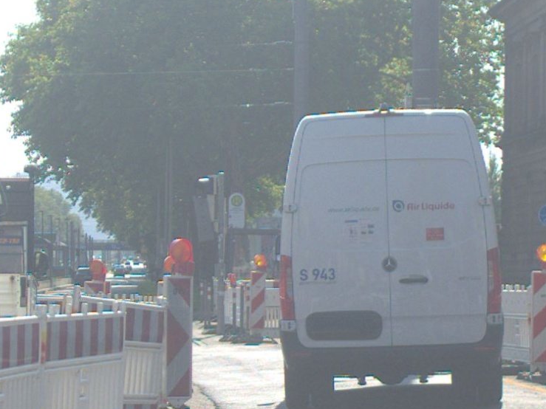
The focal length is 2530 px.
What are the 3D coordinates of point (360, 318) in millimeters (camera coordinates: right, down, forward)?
(755, 978, 21843)

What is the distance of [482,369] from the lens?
22.4 m

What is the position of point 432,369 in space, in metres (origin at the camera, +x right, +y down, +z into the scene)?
(1.44, 1.48, 22.87)

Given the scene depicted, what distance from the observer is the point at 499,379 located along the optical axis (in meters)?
22.3

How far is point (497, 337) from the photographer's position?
21.7m

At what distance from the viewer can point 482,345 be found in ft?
71.4

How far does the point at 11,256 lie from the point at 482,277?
4056mm

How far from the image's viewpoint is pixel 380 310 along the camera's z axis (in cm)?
2172

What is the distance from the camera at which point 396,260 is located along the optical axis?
856 inches

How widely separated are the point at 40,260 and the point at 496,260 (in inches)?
218

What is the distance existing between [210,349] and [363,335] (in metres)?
1.32

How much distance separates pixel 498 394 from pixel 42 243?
525 cm

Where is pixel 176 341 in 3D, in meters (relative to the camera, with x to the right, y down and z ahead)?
(-0.76, 1.08, 20.06)

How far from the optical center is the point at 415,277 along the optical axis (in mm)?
21727

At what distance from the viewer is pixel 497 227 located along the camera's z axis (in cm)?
2178

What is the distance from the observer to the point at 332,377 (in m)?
22.8
